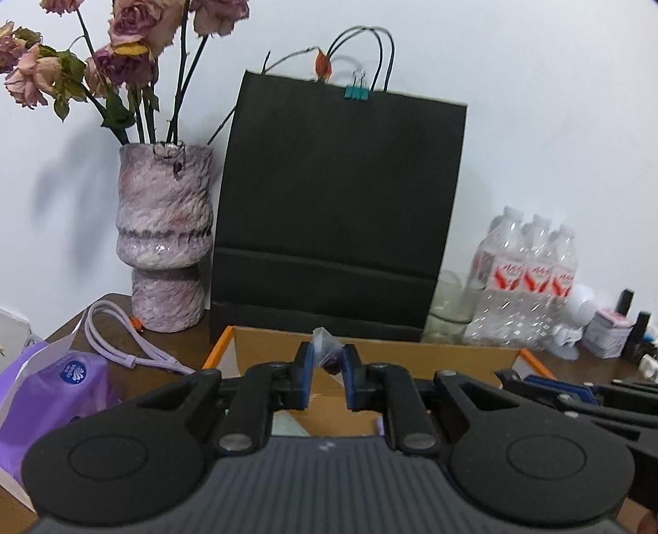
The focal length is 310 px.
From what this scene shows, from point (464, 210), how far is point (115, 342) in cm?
52.7

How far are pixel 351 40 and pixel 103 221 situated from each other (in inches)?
19.69

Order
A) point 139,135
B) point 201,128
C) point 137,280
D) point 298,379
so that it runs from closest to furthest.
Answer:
point 298,379
point 139,135
point 137,280
point 201,128

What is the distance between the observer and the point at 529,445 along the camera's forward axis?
49 mm

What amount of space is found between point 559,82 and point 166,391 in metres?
0.653

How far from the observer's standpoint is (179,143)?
30.8 cm

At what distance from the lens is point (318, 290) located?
14.04 inches

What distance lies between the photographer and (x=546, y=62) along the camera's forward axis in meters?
0.360

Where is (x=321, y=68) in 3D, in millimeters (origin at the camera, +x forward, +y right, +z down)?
(327, -9, -243)

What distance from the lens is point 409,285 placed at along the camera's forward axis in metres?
0.349

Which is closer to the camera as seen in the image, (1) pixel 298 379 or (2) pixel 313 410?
(1) pixel 298 379

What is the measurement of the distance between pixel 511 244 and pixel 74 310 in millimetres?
816

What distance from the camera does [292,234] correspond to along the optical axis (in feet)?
1.113

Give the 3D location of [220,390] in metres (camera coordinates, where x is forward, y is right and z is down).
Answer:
(0.089, -0.034, 0.039)

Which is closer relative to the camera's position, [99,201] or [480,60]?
[480,60]

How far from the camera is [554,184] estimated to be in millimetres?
428

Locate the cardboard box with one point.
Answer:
(373,355)

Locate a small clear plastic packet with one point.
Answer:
(327,349)

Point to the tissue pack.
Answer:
[42, 395]

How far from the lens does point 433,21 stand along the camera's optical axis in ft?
1.159
